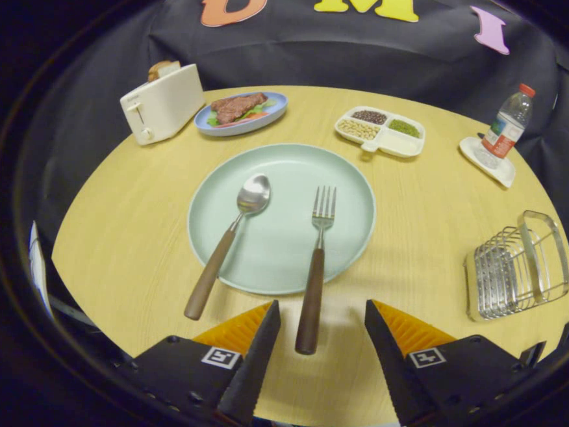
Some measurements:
**How far does the pale green plate at <282, 168> lie from the point of view of this shot?
[A] 154 millimetres [B] 290 millimetres [C] 544 millimetres**
B

**How far into the scene is point <238, 197>, counting from the camera?
[A] 24 millimetres [B] 53 millimetres [C] 115 millimetres [D] 250 millimetres**
D

**the depth at the spoon at <221, 251>?
[A] 1665 millimetres [B] 188 millimetres [C] 805 millimetres [D] 389 millimetres**
B

**What depth would a depth sensor at the camera report for the fork at <314, 266>?
[A] 175 millimetres [B] 86 millimetres**
A

**Is point <438, 316> in front of the small white dish at <486, 163>, as seen from the camera?
[A] No [B] Yes**
B

**Which is nearest the camera out of point <167, 154> and point <408, 202>?
[A] point <167, 154> [B] point <408, 202>**
B

